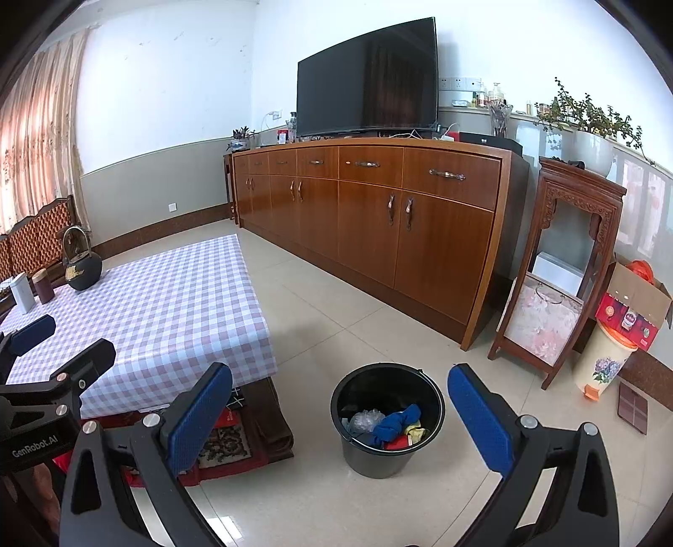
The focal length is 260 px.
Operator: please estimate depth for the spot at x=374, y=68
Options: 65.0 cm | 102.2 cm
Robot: 102.2 cm
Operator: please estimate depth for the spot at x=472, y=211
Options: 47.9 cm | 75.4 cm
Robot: 75.4 cm
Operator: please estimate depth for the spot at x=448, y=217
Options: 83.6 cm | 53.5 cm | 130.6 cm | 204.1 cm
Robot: 83.6 cm
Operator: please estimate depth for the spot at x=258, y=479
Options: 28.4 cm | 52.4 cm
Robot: 52.4 cm
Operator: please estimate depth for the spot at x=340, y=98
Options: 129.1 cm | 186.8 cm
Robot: 129.1 cm
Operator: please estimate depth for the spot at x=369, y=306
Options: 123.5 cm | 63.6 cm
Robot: 123.5 cm
